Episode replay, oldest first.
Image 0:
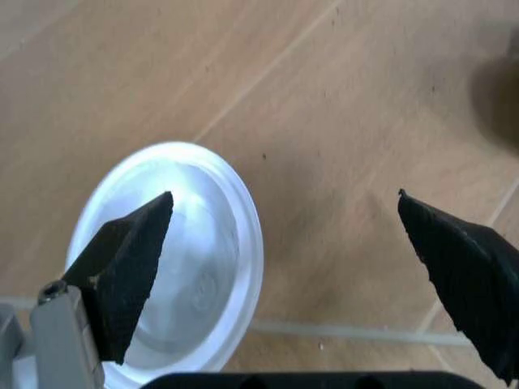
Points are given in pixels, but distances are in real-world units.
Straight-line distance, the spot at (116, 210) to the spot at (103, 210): 0.6 centimeters.
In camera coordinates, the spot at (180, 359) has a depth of 12.2 centimeters.
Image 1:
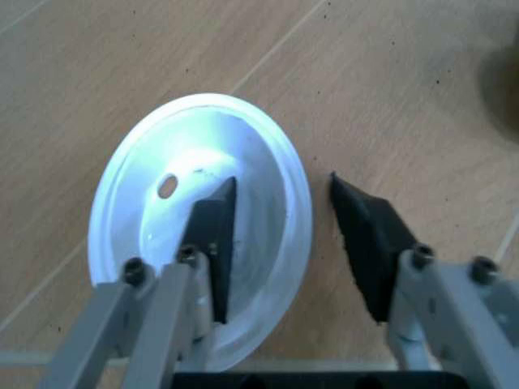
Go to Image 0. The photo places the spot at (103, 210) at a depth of 13.6 centimeters.
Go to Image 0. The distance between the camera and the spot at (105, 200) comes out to 13.6 centimeters.
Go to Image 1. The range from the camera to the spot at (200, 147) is 15.0 centimeters.
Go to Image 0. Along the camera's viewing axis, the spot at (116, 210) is 13.8 centimeters out.
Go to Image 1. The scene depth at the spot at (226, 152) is 14.9 centimeters.
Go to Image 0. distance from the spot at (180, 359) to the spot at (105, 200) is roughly 7.3 centimeters
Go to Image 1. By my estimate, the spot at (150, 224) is 14.0 centimeters from the camera.
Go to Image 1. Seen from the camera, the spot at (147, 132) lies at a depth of 13.4 centimeters.
